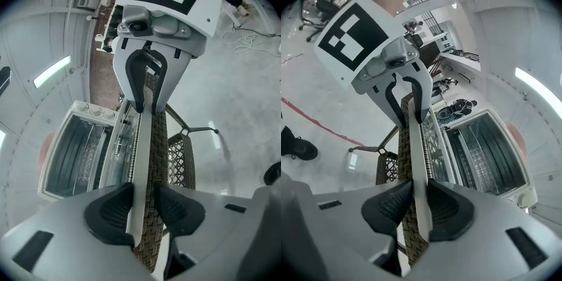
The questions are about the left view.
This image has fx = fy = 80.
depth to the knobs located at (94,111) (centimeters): 32.8
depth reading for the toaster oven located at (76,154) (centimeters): 41.2
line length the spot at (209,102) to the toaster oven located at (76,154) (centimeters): 114.7
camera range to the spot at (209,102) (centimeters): 61.8
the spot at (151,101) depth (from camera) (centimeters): 15.9
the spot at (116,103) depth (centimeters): 403.7
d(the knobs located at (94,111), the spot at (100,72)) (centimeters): 374.1
